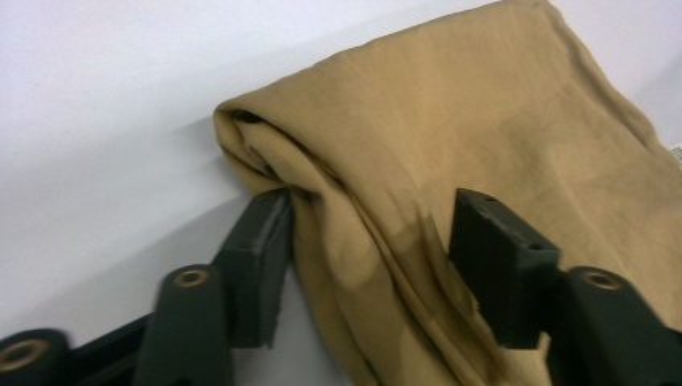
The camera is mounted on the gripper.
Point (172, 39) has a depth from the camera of 13.1 centimeters.
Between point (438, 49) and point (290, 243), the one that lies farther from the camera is point (438, 49).
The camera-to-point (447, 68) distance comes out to 13.6 centimeters.
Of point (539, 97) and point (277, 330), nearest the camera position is point (277, 330).
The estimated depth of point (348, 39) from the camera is 15.7 centimeters.
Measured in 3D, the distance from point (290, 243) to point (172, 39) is 9.7 centimeters.
